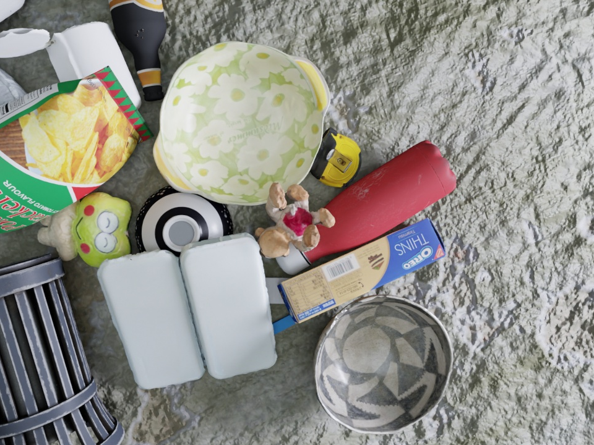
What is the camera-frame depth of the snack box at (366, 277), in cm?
71.3
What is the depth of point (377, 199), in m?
0.67
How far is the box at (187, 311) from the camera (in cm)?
68.4
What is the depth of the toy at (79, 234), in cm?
68.3
